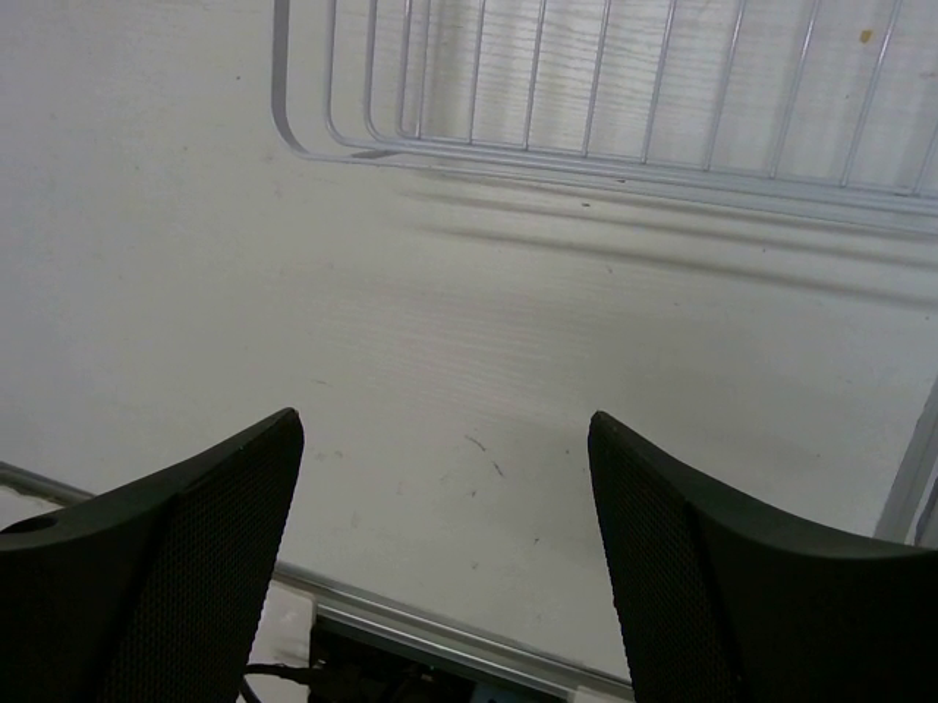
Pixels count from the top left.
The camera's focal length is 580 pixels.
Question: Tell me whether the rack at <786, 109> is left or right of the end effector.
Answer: Right.

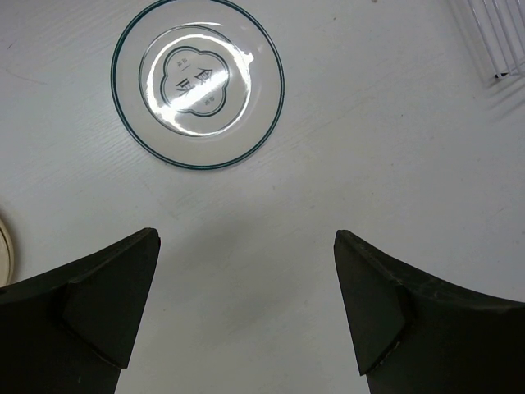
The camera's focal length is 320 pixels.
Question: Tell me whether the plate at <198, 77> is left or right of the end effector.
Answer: Left.

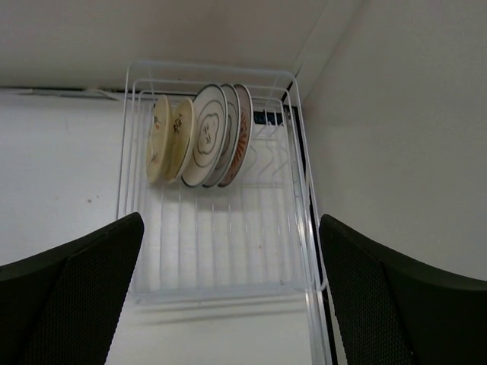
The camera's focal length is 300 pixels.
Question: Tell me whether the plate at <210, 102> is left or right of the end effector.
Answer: Left.

